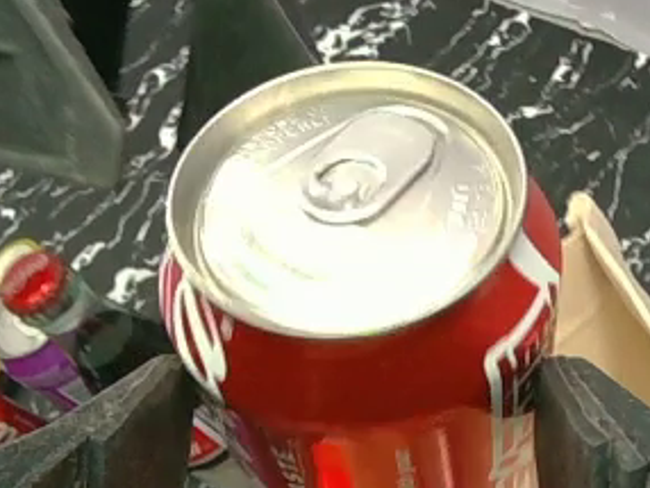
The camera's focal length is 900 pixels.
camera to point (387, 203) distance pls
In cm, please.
12.9 cm
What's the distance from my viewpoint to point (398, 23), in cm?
72.3 cm
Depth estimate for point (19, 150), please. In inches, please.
7.6 in
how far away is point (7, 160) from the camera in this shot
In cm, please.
19.1 cm
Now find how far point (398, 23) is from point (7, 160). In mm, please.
569 mm
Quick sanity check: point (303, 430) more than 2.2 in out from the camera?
yes
